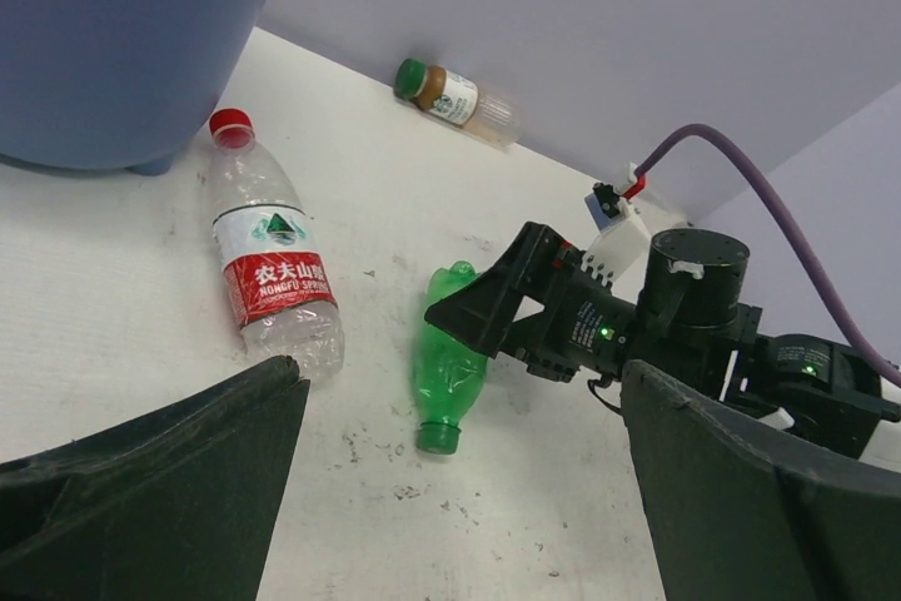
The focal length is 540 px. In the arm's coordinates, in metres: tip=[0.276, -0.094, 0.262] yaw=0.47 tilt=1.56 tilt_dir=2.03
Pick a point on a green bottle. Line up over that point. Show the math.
Green bottle: pixel (448, 366)
Spot straight below the gripper: (213, 554)
Offset right in the picture ≈ 0.122 m
Offset up in the picture ≈ 0.150 m
Picture right, in the arm's axes = (cos(yaw), sin(yaw)) = (cos(0.47), sin(0.47)) = (0.892, 0.453)
Picture up, in the arm's axes = (-sin(yaw), cos(yaw)) = (-0.453, 0.892)
Move = offset right × picture right + offset up × picture up = 0.122 × (0.892, 0.453) + 0.150 × (-0.453, 0.892) = (0.041, 0.189) m
Goal = tip + move = (0.276, -0.094) + (0.041, 0.189) = (0.317, 0.095) m
Length of the move = √(0.041² + 0.189²) = 0.193 m
Lined up already (within 0.02 m)? 0.193 ≥ 0.02, so no
